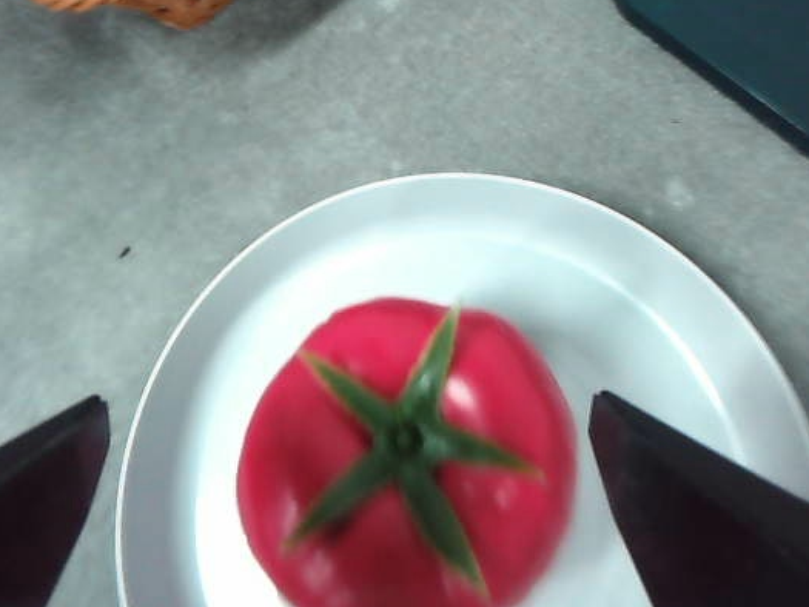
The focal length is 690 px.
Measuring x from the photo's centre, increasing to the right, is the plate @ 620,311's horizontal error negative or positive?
positive
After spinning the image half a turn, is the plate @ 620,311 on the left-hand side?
yes
